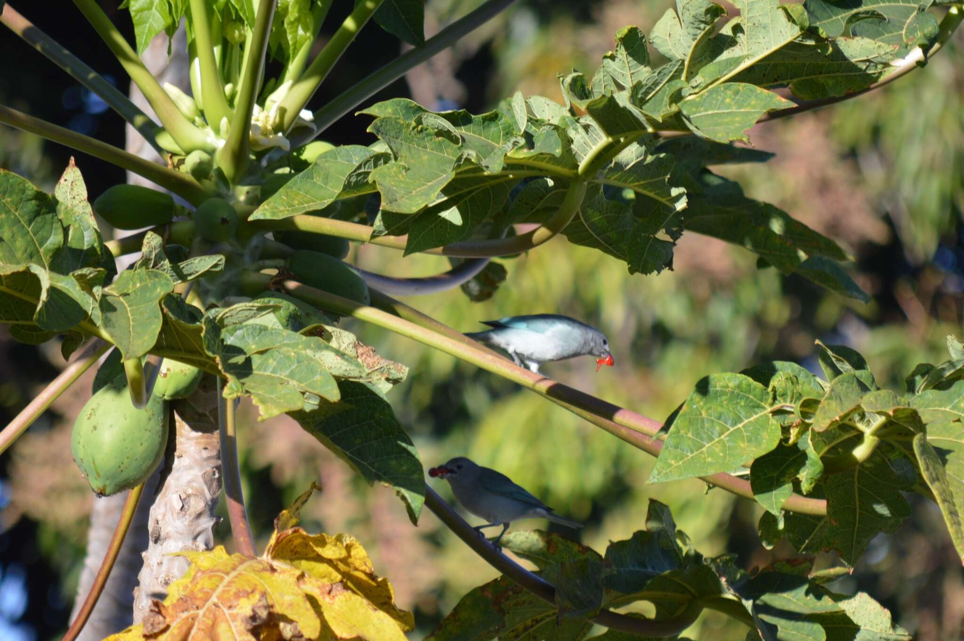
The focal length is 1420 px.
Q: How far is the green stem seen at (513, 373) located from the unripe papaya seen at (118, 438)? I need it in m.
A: 0.47
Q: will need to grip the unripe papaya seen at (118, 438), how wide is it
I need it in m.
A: 0.11
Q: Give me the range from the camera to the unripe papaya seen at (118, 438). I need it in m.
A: 1.68
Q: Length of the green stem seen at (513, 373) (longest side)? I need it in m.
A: 0.72
